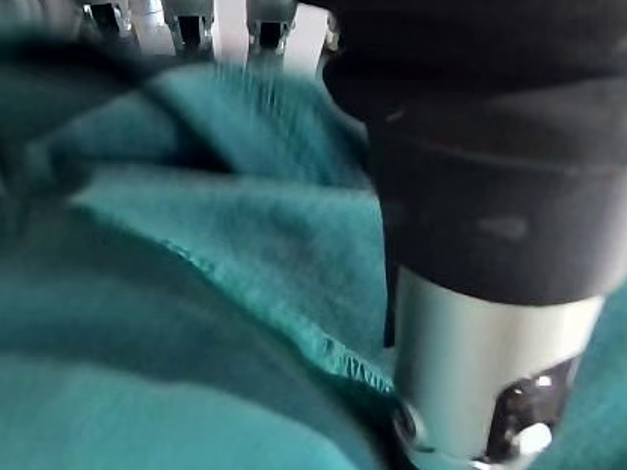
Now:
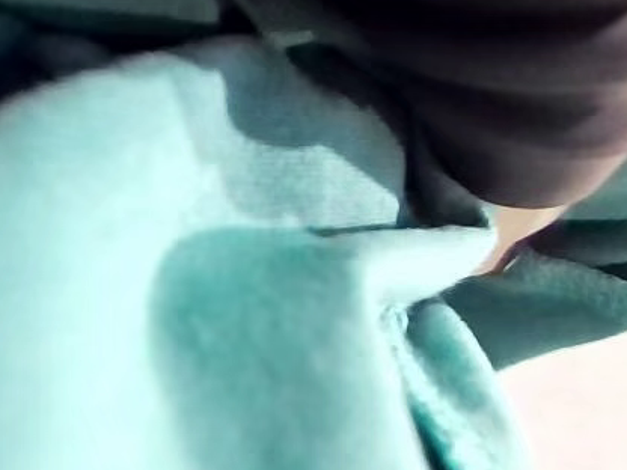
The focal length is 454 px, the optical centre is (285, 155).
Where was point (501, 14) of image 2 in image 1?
moved
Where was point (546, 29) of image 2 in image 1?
moved
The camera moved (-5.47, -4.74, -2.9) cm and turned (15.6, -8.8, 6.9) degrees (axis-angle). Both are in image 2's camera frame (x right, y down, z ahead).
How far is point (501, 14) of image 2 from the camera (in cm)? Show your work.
Same point in image 1: it moved, so can't triangulate
Depth ≈ 5.5 cm
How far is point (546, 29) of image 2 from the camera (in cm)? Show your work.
Same point in image 1: it moved, so can't triangulate
Depth ≈ 5.5 cm
